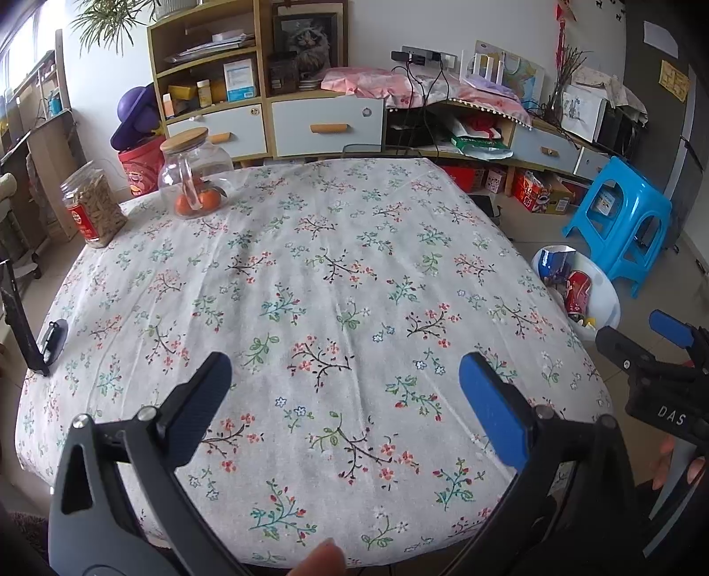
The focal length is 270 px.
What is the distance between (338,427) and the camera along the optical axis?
0.618 feet

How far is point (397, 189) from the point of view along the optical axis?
1.435ft

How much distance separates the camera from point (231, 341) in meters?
0.240

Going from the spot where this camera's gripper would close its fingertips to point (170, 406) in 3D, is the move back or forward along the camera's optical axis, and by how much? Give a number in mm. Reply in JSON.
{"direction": "back", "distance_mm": 64}

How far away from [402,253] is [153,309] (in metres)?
0.307

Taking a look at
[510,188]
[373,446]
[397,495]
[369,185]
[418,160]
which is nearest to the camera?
[397,495]

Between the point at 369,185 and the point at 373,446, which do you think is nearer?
the point at 373,446

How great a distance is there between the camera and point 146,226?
378 mm

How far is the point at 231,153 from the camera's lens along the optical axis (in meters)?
0.830

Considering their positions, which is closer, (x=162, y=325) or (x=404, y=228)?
(x=162, y=325)

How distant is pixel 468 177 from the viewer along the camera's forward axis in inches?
40.83

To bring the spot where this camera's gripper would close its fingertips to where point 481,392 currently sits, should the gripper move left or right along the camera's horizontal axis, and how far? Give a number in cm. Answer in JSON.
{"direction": "right", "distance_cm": 5.2}

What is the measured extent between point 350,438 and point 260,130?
2.978 feet

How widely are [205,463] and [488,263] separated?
1.221ft

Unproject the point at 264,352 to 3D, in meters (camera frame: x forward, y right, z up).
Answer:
(0.236, -0.073, -0.067)

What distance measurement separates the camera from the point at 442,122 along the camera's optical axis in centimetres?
97.8

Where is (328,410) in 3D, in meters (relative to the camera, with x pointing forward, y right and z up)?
(0.199, -0.013, -0.105)

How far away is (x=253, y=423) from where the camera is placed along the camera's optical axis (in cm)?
18.7

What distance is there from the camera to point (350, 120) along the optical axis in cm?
78.6

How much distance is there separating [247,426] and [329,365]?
88 mm

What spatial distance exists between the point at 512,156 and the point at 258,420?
1.222m

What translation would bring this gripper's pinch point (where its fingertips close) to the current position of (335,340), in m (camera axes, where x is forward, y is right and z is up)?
(0.115, -0.008, -0.022)

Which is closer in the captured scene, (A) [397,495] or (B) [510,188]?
(A) [397,495]

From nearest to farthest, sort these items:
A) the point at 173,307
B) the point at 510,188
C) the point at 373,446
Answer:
the point at 373,446
the point at 173,307
the point at 510,188

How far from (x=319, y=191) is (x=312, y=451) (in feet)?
1.237

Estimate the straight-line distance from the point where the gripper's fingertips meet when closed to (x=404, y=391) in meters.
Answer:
0.111

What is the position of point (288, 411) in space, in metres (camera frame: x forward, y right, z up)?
(0.197, -0.045, -0.107)
